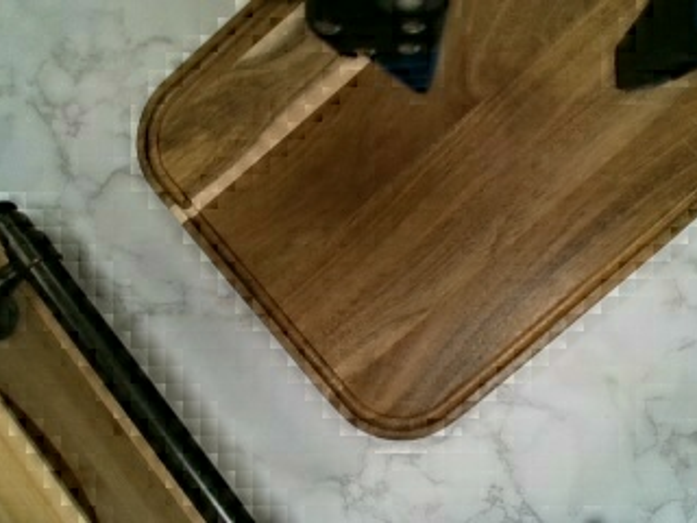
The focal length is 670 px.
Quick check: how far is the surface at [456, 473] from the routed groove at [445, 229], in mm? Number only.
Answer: 164
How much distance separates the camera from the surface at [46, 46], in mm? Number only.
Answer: 525
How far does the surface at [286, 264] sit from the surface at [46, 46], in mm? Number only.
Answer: 255
